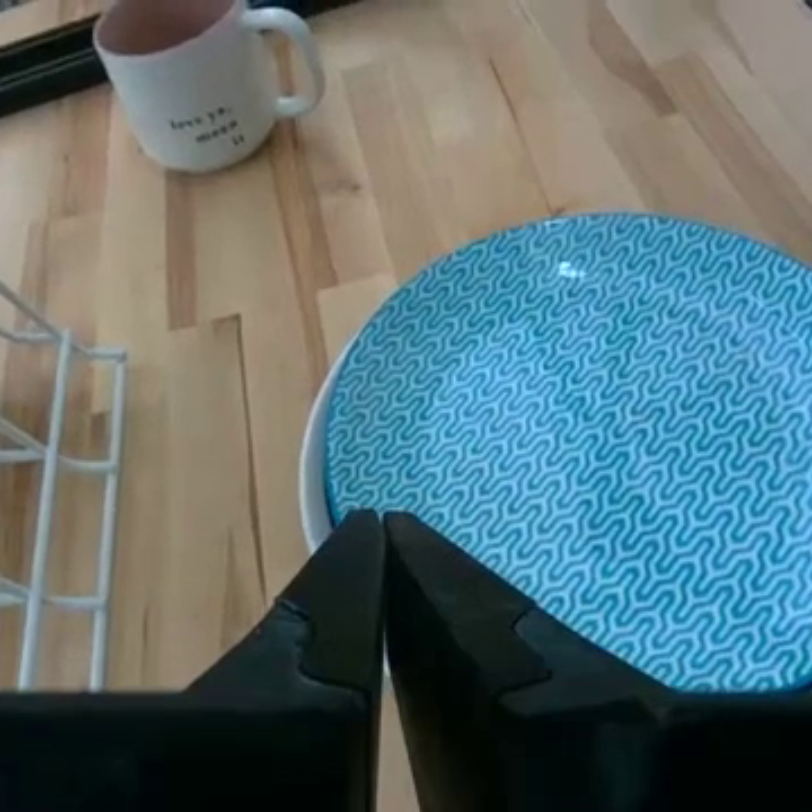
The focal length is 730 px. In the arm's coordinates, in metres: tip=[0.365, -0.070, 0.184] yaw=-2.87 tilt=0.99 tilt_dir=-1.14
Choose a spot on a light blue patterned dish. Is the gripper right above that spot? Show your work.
Light blue patterned dish: at (637, 440)
Spot straight below the gripper: (470, 772)
Gap right in the image ~ 0.080 m
Gap up in the image ~ 0.111 m
Image right, in the arm's axes = (cos(yaw), sin(yaw)) = (cos(-2.87), sin(-2.87)) = (-0.963, -0.268)
Image up, in the arm's axes = (-sin(yaw), cos(yaw)) = (0.268, -0.963)
Move = gap right * image right + gap up * image up = 0.080 * (-0.963, -0.268) + 0.111 * (0.268, -0.963) = (-0.047, -0.128) m
New position = tip + move = (0.365, -0.070) + (-0.047, -0.128) = (0.318, -0.198) m
Distance to move = sqrt((-0.047)**2 + (-0.128)**2) = 0.136 m
Lined up (within 0.02 m)? 0.136 >= 0.02, so no
